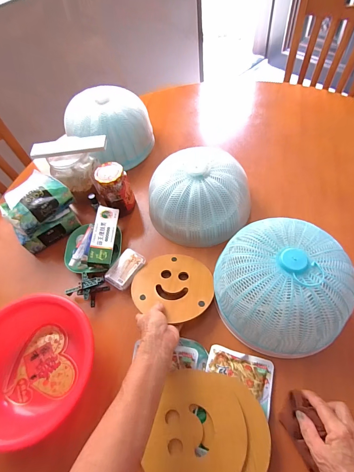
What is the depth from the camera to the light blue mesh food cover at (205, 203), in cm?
60.7
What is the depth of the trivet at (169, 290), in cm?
54.4
